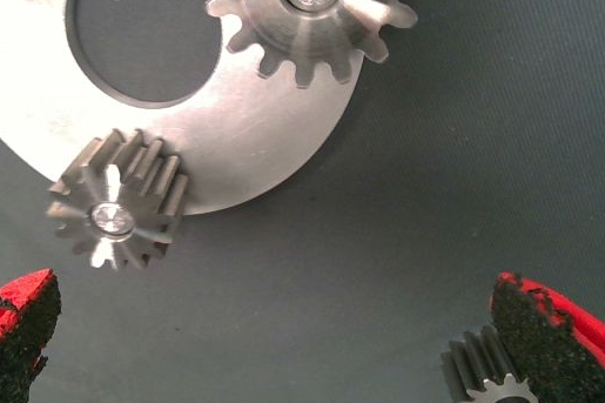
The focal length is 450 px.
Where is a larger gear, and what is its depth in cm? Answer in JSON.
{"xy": [314, 6], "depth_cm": 10.5}
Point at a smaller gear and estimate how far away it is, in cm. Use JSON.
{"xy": [118, 203], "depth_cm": 14.2}
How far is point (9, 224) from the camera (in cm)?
19.4
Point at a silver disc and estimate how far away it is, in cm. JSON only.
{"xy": [246, 132], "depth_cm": 15.5}
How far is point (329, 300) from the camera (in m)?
0.199
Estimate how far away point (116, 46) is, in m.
0.150
